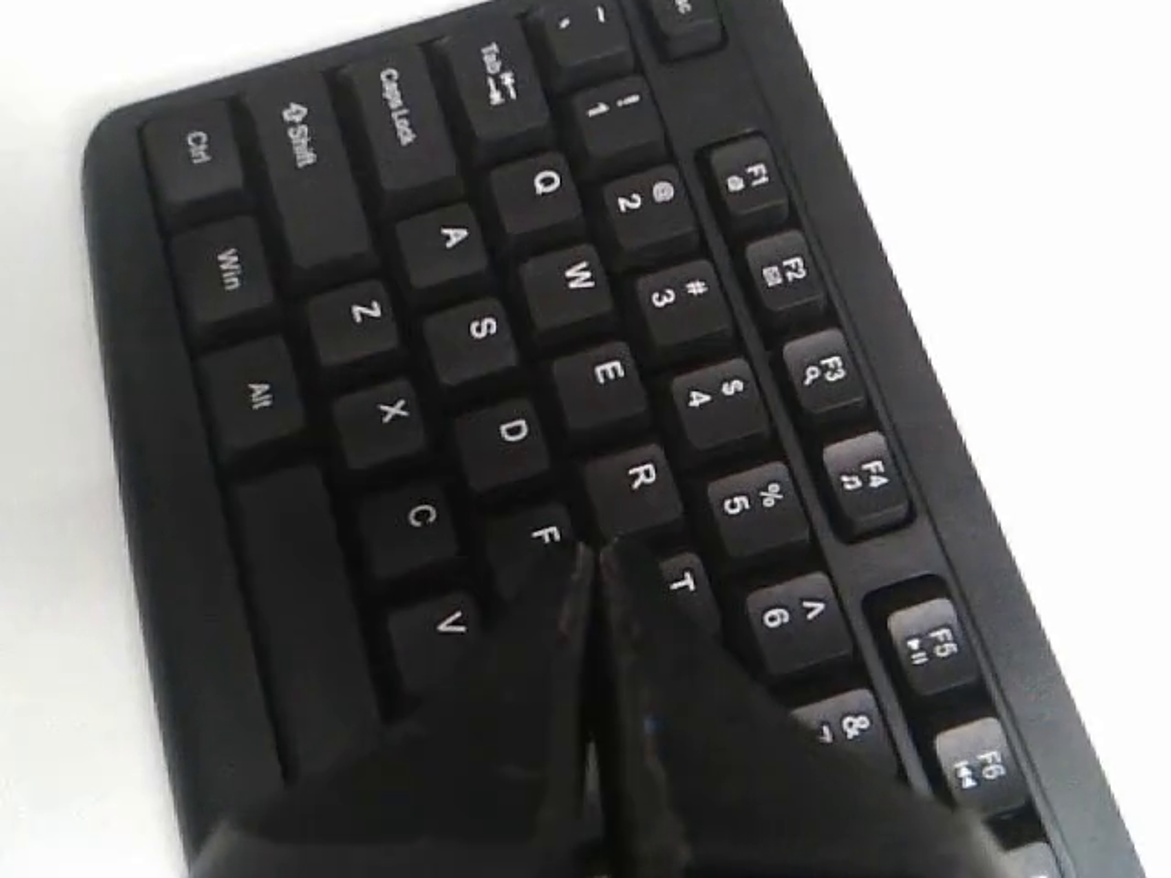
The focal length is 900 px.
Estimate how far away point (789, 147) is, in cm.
16.8
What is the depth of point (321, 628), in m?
0.15
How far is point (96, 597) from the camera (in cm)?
16.6
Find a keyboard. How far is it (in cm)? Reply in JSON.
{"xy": [469, 291], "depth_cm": 16.2}
